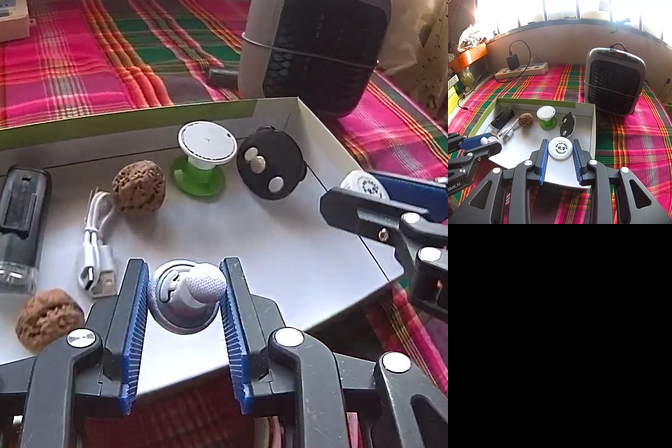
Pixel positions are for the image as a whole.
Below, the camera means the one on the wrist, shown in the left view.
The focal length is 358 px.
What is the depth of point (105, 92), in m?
0.27
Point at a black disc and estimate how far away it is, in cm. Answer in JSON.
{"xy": [270, 163], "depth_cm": 21.0}
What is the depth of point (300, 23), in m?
0.23
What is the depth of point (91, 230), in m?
0.17
